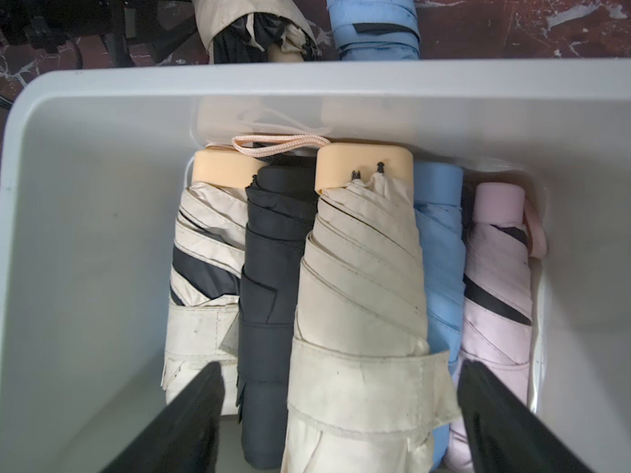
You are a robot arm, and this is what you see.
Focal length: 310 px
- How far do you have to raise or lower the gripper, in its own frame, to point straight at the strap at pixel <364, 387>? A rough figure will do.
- down by 0.04 metres
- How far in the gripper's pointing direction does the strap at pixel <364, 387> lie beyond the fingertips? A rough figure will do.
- 0.02 metres
